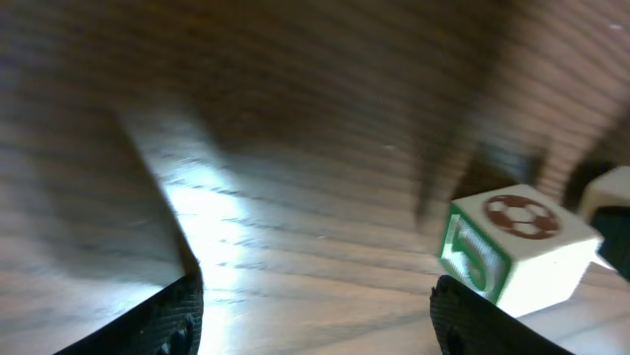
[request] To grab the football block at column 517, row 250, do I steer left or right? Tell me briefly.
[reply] Right.
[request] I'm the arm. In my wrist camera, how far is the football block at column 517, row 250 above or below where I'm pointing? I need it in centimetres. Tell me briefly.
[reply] 1.6 cm up in the tool frame.
